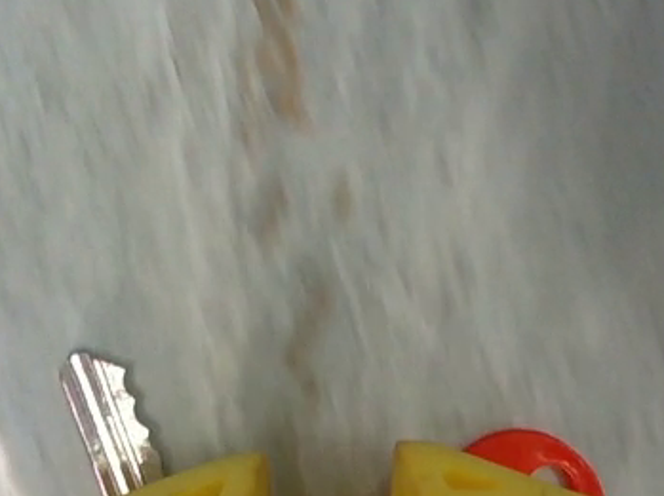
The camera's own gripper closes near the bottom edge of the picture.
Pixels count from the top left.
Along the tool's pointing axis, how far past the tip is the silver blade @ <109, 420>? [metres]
Something like 0.005 metres.
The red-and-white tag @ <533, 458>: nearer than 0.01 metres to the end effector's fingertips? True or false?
False
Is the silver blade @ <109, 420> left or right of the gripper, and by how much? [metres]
It comes to 0.029 metres to the left.
